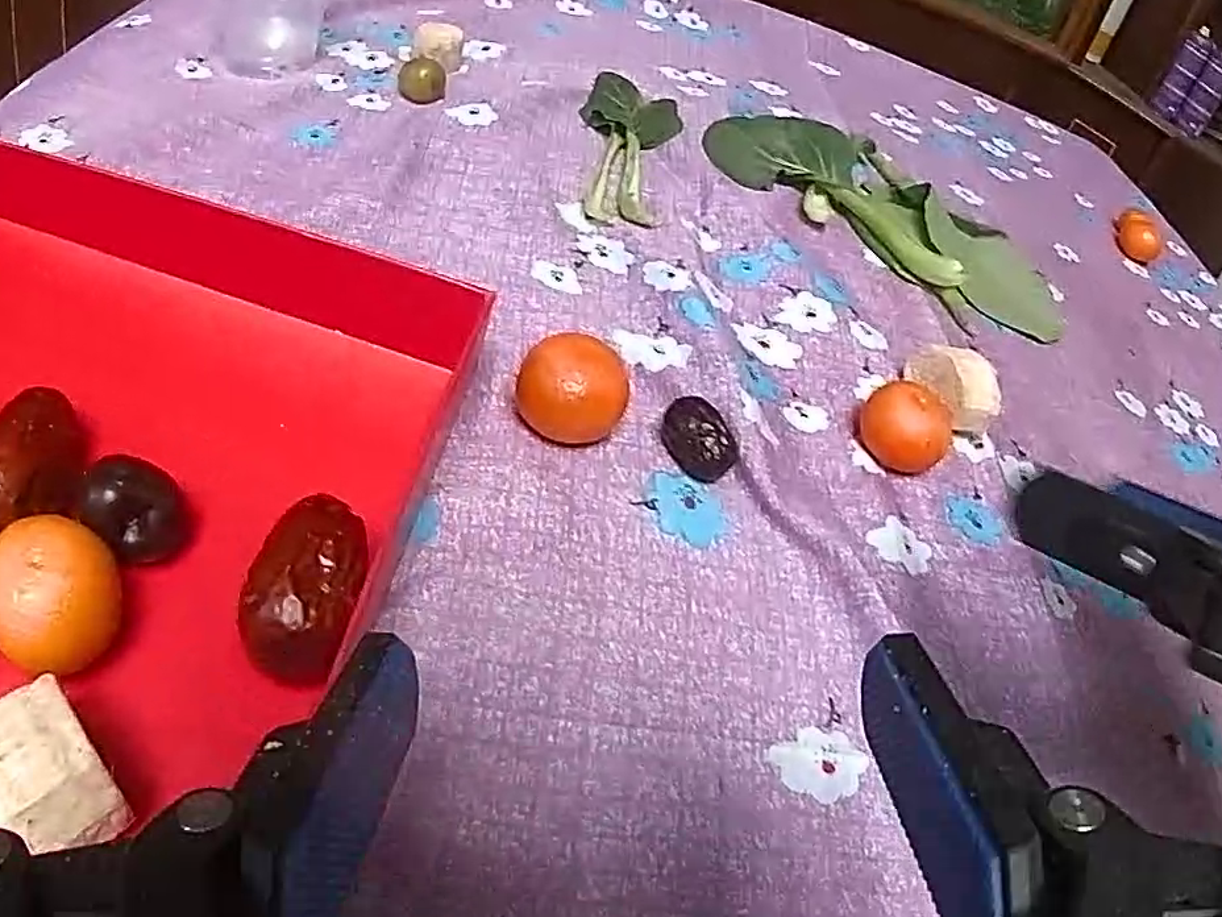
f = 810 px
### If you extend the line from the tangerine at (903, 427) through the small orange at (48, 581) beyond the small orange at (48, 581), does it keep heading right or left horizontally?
left

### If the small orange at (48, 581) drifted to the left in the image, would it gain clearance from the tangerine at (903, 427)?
yes

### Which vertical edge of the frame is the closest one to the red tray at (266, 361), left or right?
left

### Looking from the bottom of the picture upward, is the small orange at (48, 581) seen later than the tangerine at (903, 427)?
no

